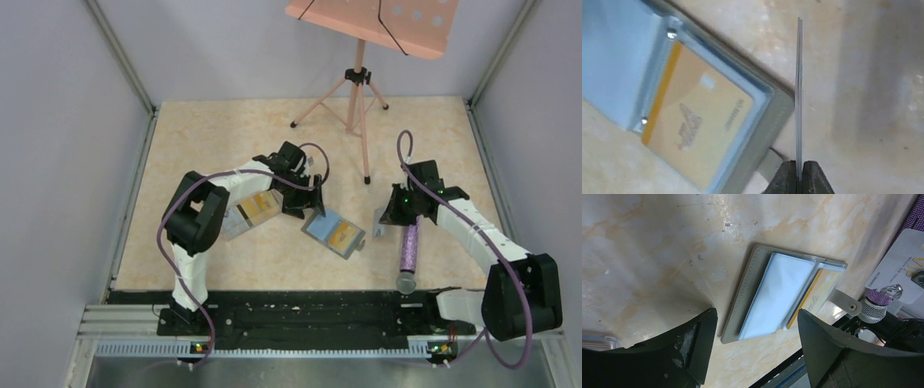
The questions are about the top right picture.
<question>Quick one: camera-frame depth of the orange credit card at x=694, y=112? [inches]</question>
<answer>9.6</answer>
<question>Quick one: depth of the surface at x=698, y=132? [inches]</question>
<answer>9.8</answer>
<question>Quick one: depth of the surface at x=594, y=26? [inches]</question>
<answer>10.1</answer>
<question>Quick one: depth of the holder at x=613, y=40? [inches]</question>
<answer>10.0</answer>
